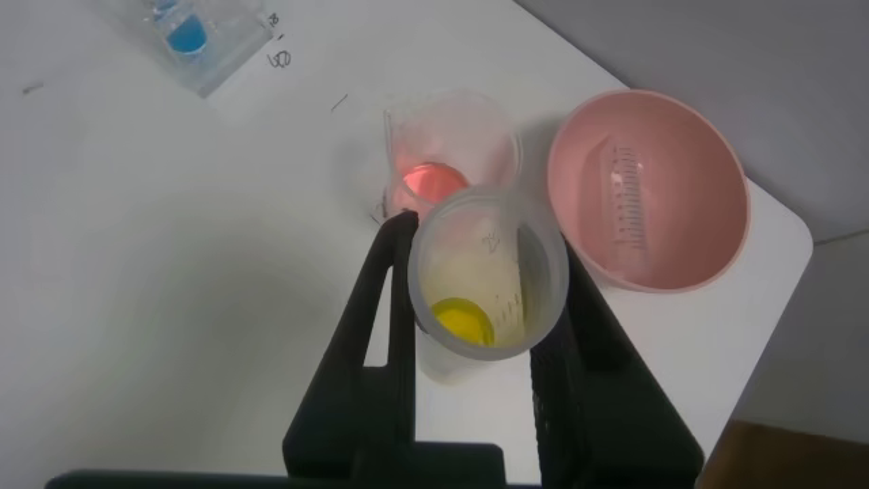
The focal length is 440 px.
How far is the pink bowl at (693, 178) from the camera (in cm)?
31.9
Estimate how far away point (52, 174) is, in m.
0.321
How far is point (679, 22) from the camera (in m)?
0.334
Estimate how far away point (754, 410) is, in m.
0.799
